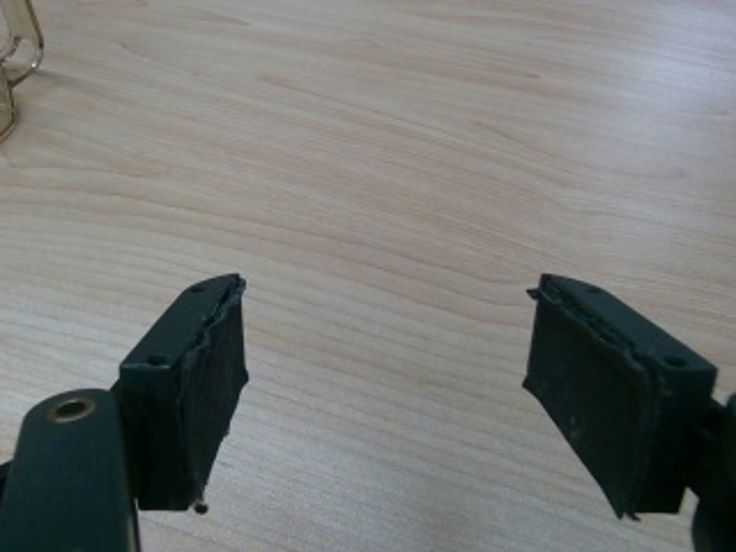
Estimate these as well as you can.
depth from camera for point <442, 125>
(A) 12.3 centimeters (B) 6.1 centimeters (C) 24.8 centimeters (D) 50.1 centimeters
(C) 24.8 centimeters
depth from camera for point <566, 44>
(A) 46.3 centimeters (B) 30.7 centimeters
(B) 30.7 centimeters
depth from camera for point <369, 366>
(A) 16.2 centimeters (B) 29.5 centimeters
(A) 16.2 centimeters
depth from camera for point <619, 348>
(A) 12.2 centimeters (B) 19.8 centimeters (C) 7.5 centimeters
(C) 7.5 centimeters
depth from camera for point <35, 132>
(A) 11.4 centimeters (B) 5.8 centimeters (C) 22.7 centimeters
(C) 22.7 centimeters
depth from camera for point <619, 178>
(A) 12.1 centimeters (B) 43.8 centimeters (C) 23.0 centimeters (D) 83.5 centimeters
(C) 23.0 centimeters
